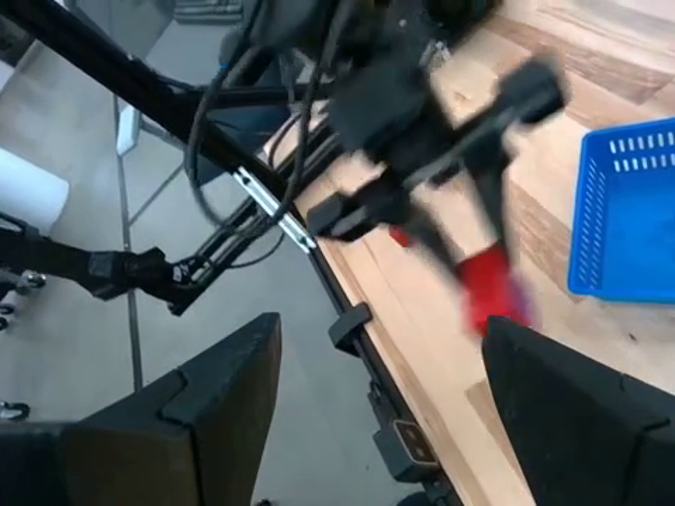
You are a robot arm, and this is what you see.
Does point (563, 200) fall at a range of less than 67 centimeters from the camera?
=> yes
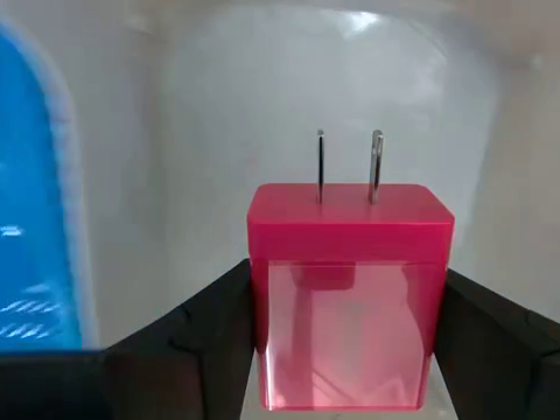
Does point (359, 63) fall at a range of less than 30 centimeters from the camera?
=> yes
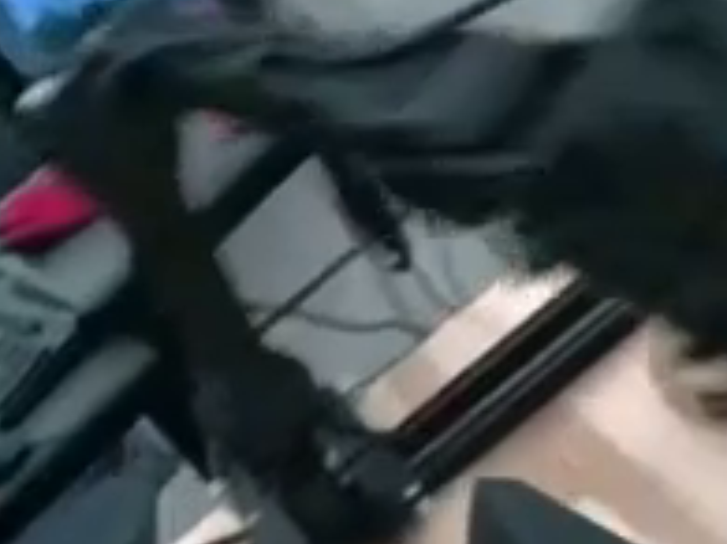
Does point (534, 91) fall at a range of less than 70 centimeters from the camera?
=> yes
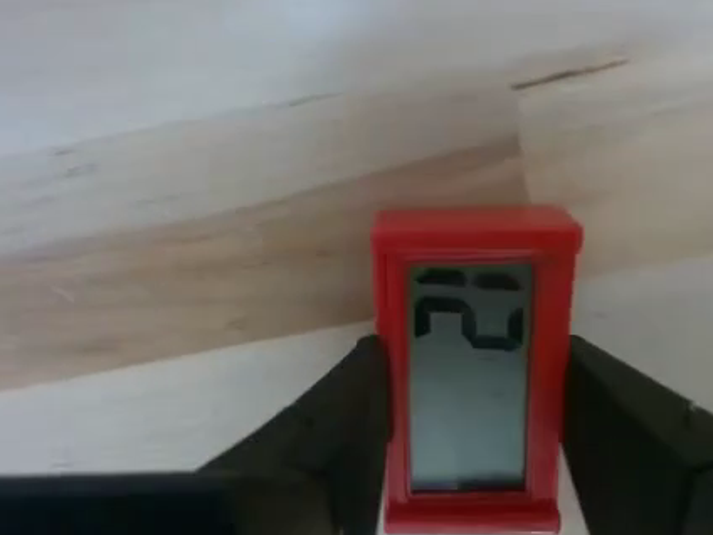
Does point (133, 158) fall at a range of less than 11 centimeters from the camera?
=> yes
